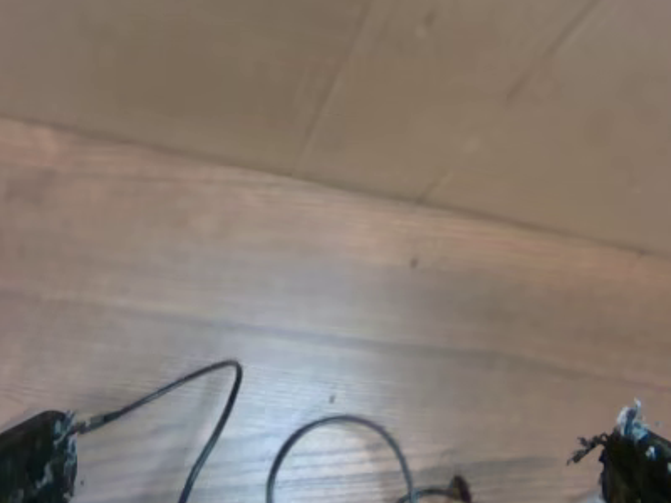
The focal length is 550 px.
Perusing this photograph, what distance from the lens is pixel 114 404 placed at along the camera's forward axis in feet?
1.475

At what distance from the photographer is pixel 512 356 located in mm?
572

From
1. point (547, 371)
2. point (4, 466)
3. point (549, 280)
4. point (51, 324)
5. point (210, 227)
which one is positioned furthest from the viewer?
point (549, 280)

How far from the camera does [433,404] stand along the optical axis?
0.526 meters

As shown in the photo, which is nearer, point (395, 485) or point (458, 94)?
point (458, 94)

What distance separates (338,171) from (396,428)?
26.1cm

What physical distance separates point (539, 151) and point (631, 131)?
80 millimetres

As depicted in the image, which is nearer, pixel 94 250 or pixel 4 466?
pixel 4 466

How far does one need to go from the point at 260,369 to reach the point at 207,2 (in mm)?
304

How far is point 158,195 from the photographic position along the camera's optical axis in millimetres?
529

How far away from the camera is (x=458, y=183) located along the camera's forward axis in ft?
1.883

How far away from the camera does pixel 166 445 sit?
17.65 inches

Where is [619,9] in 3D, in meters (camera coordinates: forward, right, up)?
(0.369, 0.196, 0.167)

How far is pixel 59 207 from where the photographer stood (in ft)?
1.635

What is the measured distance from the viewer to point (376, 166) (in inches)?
21.84

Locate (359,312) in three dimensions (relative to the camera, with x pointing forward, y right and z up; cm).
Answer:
(54.2, 2.4, -6.1)

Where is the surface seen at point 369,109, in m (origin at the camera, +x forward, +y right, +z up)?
(0.480, 0.031, 0.125)

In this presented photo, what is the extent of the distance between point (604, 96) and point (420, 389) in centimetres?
31.0

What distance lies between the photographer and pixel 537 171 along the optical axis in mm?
546

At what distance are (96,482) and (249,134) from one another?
32.4cm

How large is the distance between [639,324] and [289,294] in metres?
0.423

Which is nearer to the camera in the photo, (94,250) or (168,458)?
(168,458)

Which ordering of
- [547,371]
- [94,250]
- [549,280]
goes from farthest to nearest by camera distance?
[549,280] > [547,371] > [94,250]
